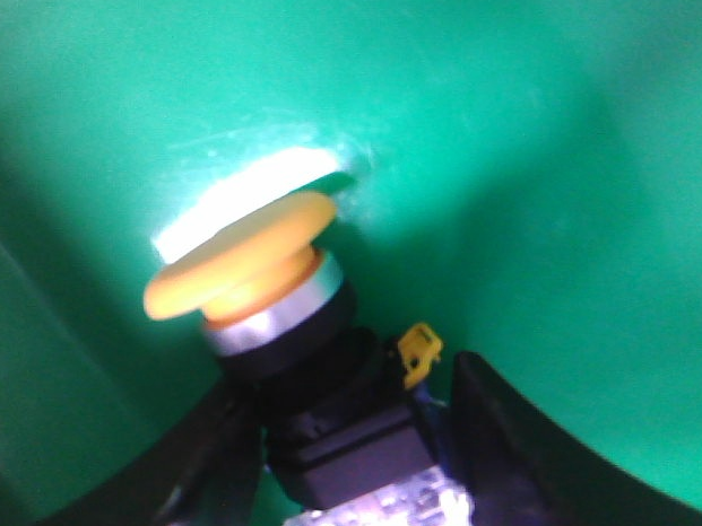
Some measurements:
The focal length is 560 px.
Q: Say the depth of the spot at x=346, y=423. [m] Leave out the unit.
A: 0.098
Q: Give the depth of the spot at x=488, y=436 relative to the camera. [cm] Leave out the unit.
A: 8.3
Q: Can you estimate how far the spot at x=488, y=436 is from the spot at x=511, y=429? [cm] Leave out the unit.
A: 0.4
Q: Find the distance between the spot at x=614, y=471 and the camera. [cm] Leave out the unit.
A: 7.1
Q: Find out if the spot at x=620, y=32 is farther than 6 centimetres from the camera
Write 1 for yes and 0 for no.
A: 1
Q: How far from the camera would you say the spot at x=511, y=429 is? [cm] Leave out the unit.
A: 8.1
